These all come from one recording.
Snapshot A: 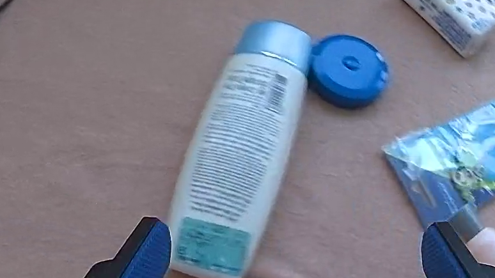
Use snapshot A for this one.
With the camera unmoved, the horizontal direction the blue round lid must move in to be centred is left.
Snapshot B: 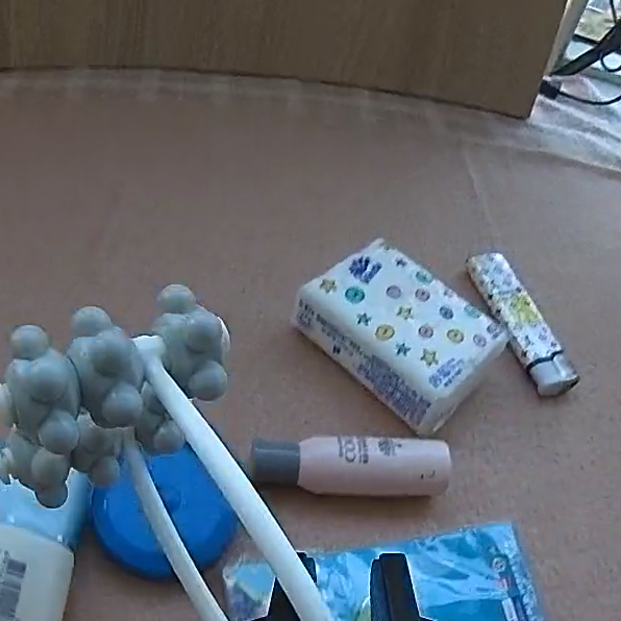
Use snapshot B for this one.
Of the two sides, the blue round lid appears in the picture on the left.
